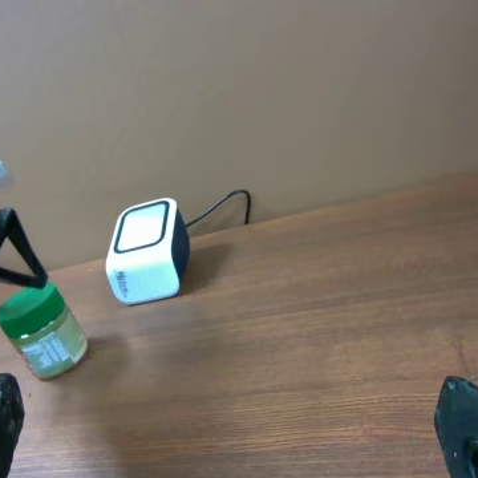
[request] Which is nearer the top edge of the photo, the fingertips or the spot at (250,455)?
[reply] the fingertips
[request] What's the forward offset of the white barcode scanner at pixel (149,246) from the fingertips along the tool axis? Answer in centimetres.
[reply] 39.7 centimetres
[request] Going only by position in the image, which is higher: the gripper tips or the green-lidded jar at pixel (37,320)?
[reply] the green-lidded jar at pixel (37,320)
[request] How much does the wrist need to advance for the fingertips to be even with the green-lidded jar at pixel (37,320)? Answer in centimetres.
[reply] 28.2 centimetres
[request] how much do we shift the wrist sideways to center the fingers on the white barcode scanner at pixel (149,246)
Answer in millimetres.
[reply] left: 100 millimetres
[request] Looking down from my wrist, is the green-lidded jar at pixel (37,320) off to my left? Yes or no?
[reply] yes
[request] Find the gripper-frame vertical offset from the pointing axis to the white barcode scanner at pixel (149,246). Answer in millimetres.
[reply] down: 155 millimetres
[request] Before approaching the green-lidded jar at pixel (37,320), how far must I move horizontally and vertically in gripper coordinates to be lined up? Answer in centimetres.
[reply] left: 19.3 centimetres / down: 18.2 centimetres
